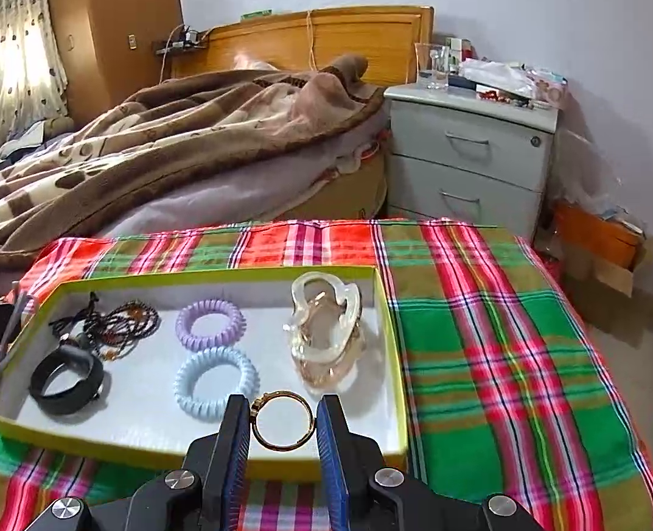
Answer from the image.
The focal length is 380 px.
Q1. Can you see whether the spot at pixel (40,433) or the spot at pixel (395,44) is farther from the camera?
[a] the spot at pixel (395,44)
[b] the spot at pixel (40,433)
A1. a

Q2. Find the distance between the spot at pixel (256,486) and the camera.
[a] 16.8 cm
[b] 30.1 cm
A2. a

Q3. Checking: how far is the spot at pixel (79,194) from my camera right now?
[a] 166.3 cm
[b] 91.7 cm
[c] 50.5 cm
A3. c

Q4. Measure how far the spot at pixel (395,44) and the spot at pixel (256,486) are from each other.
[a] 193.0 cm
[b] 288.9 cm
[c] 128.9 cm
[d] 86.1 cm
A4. c

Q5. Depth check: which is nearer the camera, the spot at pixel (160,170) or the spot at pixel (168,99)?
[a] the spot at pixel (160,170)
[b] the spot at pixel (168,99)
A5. a

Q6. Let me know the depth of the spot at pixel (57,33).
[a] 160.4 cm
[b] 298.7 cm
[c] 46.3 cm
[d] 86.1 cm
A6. a

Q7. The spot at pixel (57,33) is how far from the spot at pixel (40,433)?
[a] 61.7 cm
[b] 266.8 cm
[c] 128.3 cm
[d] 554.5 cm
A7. b

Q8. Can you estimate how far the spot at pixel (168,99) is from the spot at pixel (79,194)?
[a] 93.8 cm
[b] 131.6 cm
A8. a

